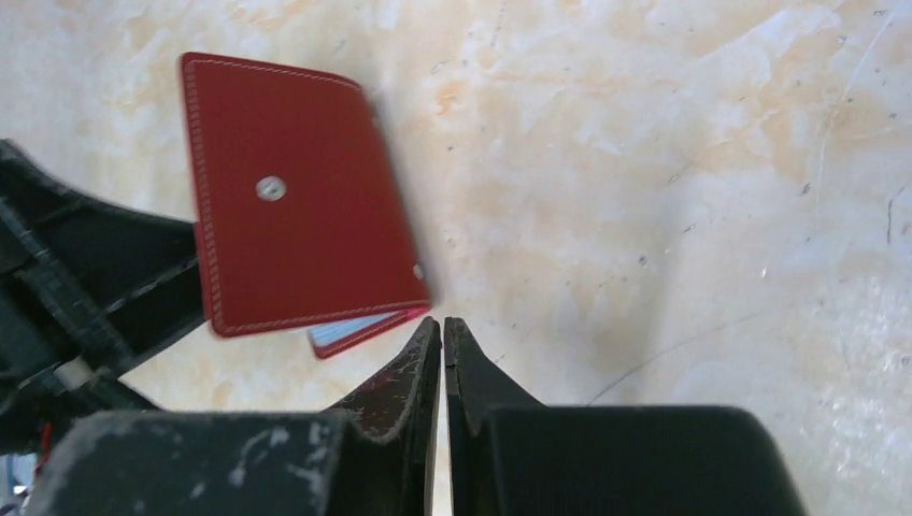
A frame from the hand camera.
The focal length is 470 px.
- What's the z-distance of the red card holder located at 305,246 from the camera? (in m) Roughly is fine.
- The camera is 0.17 m from the red card holder located at 305,246.
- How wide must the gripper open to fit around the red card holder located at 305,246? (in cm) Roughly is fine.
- Around 8 cm across.
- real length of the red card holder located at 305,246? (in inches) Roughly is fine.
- 5 in.
